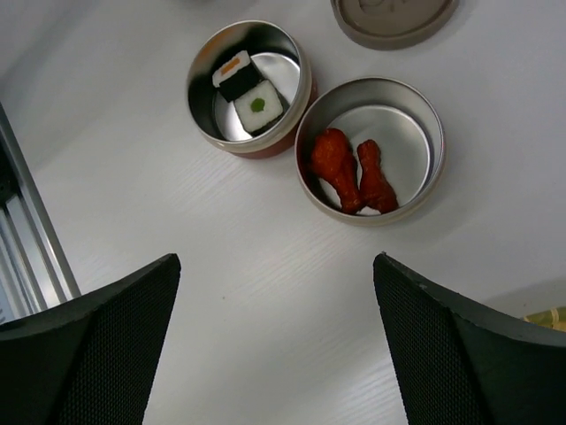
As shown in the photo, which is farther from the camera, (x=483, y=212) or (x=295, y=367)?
(x=295, y=367)

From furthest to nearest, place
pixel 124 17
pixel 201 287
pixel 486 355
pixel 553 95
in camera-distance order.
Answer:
pixel 124 17
pixel 201 287
pixel 553 95
pixel 486 355

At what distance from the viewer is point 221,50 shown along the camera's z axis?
318 mm

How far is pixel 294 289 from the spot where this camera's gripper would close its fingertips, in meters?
0.176

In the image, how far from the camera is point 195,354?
34.3 centimetres

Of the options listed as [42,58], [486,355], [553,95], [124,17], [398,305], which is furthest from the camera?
[42,58]

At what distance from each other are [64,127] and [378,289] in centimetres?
44.1

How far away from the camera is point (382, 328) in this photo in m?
0.292

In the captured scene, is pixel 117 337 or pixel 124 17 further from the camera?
pixel 124 17

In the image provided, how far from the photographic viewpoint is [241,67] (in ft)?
0.983

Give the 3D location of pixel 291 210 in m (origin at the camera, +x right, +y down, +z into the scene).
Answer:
(0.008, -0.005, 0.325)

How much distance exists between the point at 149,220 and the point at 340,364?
24.1cm

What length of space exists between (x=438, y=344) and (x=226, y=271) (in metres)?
0.269

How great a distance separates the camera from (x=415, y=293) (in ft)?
0.342

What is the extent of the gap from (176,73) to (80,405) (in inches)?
14.53

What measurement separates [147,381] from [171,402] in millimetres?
276

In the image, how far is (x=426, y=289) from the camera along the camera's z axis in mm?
104

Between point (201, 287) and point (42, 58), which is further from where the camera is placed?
point (42, 58)

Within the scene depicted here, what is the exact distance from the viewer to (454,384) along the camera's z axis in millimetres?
81

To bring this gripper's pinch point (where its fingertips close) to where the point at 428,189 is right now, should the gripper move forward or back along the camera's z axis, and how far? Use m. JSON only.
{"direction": "forward", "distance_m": 0.099}

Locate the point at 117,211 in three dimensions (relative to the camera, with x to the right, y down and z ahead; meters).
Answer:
(-0.186, -0.005, 0.387)

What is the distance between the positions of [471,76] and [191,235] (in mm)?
295

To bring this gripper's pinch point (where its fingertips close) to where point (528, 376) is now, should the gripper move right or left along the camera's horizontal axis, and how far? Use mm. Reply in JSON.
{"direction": "right", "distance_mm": 45}

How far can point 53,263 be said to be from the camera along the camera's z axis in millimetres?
409

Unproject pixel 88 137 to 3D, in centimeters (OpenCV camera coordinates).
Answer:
(-23.1, -9.3, 41.0)

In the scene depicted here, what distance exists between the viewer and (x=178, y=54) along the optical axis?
1.249ft

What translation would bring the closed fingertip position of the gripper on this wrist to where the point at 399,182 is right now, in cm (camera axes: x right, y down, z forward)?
(10.1, -4.7, 14.1)
